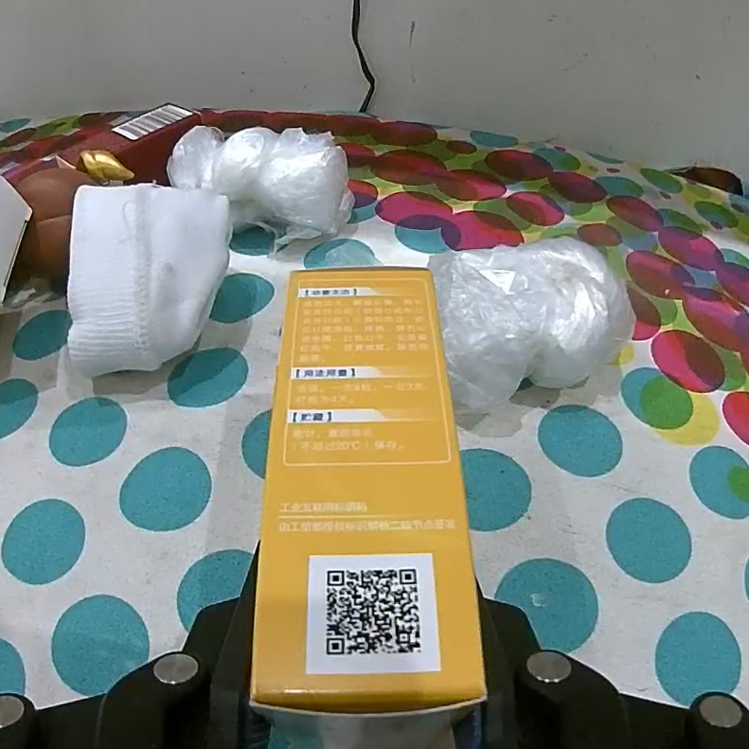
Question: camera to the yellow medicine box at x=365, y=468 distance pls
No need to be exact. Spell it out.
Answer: Four inches

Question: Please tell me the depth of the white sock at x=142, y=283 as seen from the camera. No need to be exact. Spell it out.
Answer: Six inches

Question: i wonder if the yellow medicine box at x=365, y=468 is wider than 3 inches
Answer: No

